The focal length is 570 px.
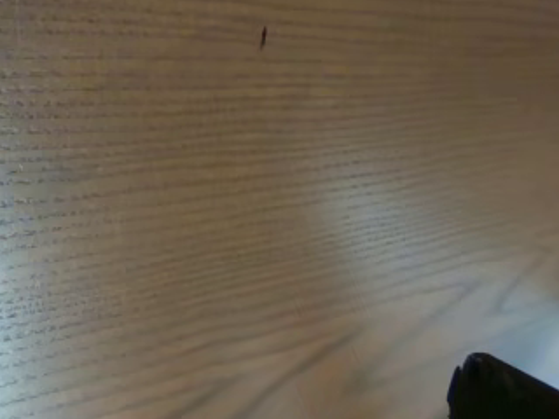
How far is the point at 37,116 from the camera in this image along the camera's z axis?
0.129 metres

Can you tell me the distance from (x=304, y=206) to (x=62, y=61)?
0.114 m

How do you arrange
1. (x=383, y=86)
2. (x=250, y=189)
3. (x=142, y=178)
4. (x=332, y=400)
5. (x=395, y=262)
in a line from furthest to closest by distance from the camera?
(x=332, y=400) → (x=395, y=262) → (x=383, y=86) → (x=250, y=189) → (x=142, y=178)

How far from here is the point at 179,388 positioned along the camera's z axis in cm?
22.2

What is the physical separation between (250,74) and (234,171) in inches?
1.28

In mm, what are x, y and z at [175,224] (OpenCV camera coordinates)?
(-33, 5, 177)

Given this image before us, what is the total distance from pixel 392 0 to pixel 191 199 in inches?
3.71

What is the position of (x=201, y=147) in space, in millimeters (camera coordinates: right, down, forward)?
(-24, -19, 169)

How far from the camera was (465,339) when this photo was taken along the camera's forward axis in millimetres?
412

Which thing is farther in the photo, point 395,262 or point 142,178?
point 395,262

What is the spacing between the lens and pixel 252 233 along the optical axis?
0.205 meters

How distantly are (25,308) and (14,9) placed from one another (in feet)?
0.275

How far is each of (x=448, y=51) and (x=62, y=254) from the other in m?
0.164

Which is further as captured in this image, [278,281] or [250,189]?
[278,281]

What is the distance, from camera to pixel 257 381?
0.259 metres

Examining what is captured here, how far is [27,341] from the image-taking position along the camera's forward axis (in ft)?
0.526

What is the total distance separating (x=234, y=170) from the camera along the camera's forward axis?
0.601ft

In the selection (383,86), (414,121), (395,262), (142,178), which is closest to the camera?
(142,178)

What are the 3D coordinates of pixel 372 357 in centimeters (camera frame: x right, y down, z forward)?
(4.9, 8.1, 32.7)

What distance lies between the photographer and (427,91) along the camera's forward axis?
234mm

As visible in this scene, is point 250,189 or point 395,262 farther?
point 395,262

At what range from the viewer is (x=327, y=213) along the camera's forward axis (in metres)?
0.230

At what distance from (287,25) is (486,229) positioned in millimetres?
215
